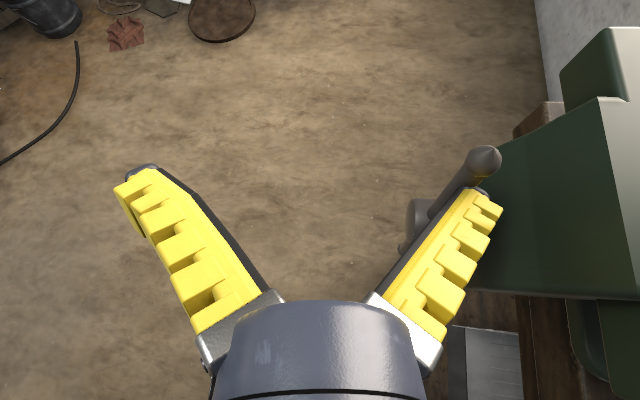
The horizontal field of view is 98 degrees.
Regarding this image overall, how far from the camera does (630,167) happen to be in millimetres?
97

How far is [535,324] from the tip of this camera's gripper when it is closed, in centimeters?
23.6

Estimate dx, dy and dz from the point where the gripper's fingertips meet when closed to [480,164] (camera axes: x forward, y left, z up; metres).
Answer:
(-0.020, -0.061, 0.009)

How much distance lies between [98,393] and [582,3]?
2312 mm

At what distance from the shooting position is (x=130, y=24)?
5.102 feet

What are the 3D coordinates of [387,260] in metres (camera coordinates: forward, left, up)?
(1.064, -0.258, -0.231)

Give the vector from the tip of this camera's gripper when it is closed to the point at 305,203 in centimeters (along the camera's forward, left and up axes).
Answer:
(103.8, 5.9, -1.9)

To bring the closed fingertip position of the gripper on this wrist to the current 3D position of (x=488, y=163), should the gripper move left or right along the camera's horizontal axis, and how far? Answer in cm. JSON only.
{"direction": "right", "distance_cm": 6.3}

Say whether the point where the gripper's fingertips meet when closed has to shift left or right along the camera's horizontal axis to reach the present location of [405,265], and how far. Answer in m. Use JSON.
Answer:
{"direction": "right", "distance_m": 0.028}

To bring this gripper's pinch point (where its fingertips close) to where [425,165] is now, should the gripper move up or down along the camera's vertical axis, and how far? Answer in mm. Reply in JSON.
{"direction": "up", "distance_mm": 140}

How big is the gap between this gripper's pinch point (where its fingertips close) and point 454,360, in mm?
828

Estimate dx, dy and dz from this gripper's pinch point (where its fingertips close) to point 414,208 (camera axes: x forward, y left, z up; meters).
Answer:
(0.045, -0.058, -0.009)

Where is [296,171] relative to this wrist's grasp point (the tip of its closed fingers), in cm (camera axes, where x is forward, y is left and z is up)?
(108.4, 10.0, 11.9)

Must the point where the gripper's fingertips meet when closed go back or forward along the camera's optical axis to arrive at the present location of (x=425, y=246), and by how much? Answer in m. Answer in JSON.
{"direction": "back", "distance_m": 0.030}

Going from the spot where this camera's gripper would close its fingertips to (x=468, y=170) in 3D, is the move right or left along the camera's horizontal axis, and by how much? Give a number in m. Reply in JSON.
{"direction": "right", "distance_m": 0.059}

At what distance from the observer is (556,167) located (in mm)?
118

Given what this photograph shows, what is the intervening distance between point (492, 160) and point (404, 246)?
135mm

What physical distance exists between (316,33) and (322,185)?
824 mm

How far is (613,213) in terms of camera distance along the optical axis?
0.313ft

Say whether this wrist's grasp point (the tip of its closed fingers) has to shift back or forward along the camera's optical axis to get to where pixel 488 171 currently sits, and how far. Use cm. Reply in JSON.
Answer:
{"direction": "back", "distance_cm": 1.9}
